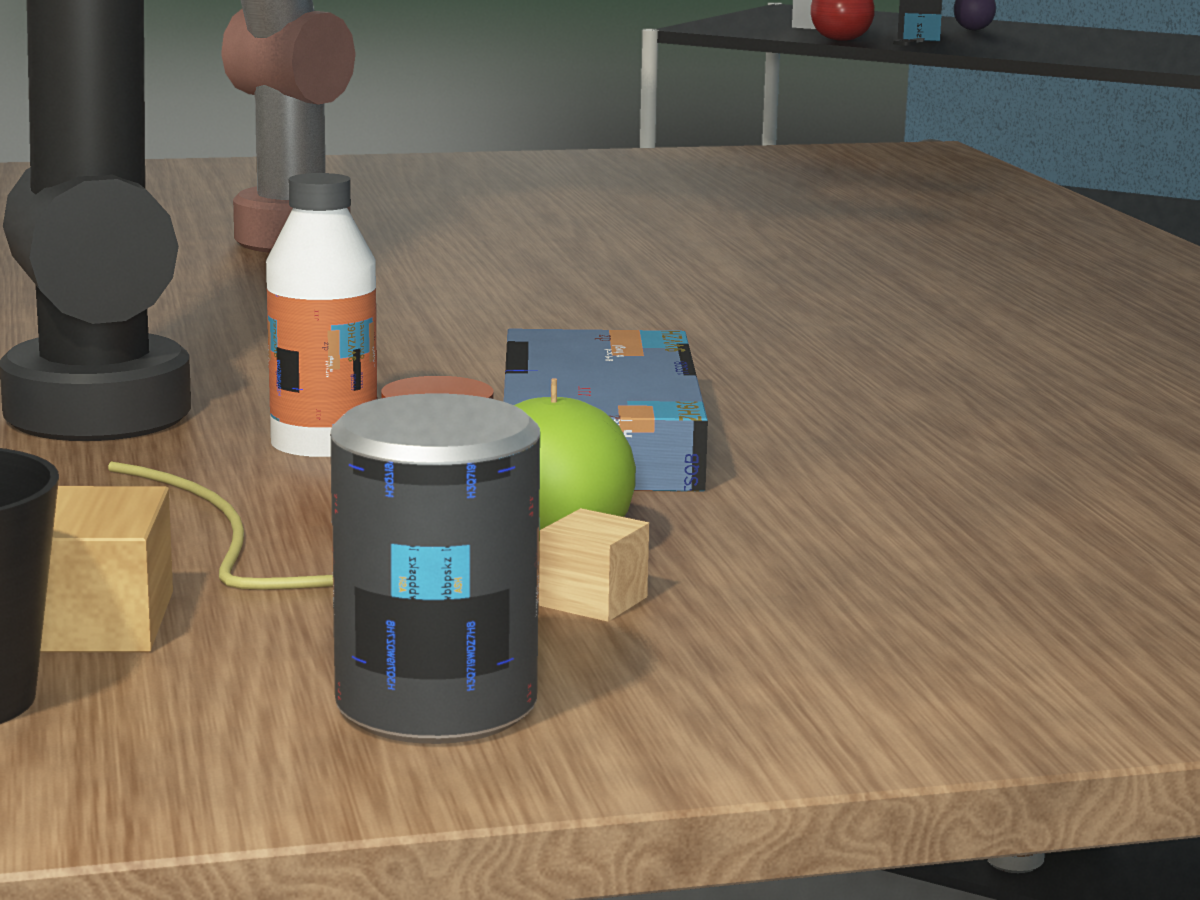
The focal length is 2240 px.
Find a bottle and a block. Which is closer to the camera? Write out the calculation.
Bottle: at (319, 316), depth ≈ 108.6 cm
Block: at (593, 564), depth ≈ 90.2 cm
Comparison: 90.2 < 108.6
Answer: block
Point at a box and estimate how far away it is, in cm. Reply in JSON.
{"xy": [624, 388], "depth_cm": 110.3}
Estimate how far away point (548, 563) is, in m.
0.913
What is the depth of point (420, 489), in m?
0.759
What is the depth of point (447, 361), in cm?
128.3
